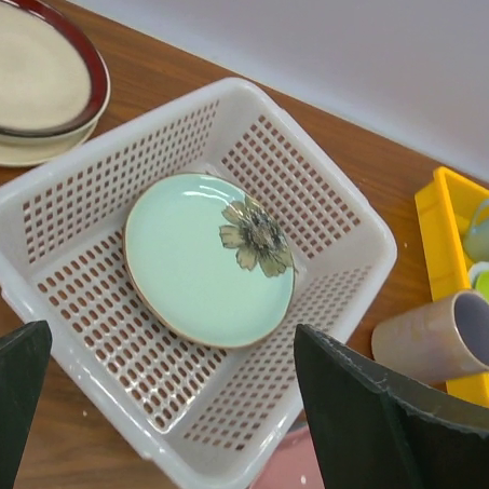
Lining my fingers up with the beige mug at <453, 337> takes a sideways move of 27 centimeters to the right.
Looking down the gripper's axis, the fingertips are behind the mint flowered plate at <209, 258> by 23 centimeters.
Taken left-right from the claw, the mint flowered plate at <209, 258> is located 3 centimeters to the right.
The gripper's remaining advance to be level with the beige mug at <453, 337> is 14 centimeters.
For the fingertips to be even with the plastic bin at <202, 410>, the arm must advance 7 centimeters.
